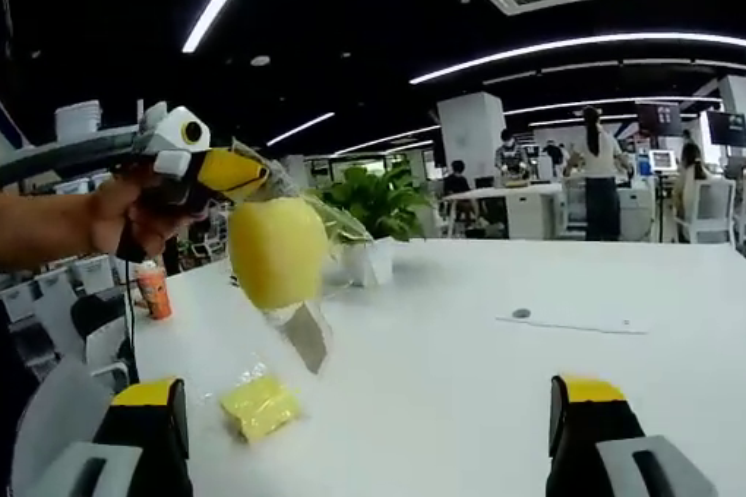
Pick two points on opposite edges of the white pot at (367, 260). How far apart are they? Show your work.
True size ≈ 13.5 cm
Opposite edges: (345, 268), (393, 259)
Size in pixels = √((393 - 345)² + (268 - 259)²) = 49 px
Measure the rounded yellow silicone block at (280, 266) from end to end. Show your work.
True size ≈ 6.9 cm
Opposite edges: (272, 200), (285, 306)
Size in pixels = √((285 - 272)² + (306 - 200)²) = 107 px
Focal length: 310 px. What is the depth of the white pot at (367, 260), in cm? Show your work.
Distance = focal length · true size / size in pixels = 310 · 13.5 / 49 = 85.4 cm
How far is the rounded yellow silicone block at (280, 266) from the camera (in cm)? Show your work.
Distance = focal length · true size / size in pixels = 310 · 6.9 / 107 = 20.0 cm
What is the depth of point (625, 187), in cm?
211.5
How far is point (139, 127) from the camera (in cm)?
24.1
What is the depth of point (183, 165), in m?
0.202
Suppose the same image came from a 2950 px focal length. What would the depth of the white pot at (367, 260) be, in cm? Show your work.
Distance = focal length · true size / size in pixels = 2950 · 13.5 / 49 = 812.8 cm
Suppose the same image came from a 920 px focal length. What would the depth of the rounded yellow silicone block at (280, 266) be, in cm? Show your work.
Distance = focal length · true size / size in pixels = 920 · 6.9 / 107 = 59.3 cm
